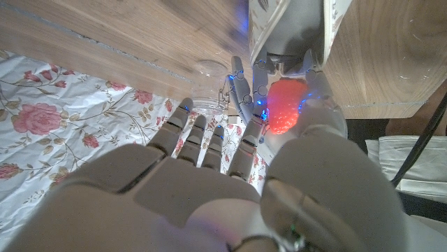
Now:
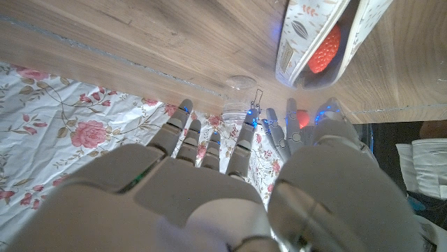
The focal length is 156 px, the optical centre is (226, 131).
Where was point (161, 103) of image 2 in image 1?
[130, 88]
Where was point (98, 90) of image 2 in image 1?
[50, 68]
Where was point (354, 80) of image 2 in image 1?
[325, 72]
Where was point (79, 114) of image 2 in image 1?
[23, 95]
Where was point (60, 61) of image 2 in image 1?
out of view
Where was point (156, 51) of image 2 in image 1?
[104, 21]
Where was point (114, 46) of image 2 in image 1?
[48, 10]
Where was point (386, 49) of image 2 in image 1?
[352, 38]
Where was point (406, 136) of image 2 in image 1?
[372, 133]
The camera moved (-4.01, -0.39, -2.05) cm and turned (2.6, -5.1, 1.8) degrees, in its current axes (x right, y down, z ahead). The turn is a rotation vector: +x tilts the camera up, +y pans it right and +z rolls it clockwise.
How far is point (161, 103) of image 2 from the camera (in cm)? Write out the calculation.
Match in image 1: (130, 88)
Lens distortion: small
Corrected for the turn = (130, 88) rotated by (-2.6, 5.1, -1.8) degrees = (148, 100)
Shift in x = 148 − 161 = -13 px
Pixels from centre = 148 − 226 = -78 px
Depth = (focal length × move right − pixels from centre × move ahead) ÷ shift = (156 × (-4.01) − (-78) × (-2.05)) ÷ (-13) = (-625.56 − 159.9) ÷ (-13) = -785.46 ÷ (-13) = 60.4 cm
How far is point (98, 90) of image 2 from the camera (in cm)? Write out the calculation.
Match in image 1: (50, 68)
Lens distortion: small, but non-square pixels can throw off triangulation
Depth by eye ≈ 48.8 cm
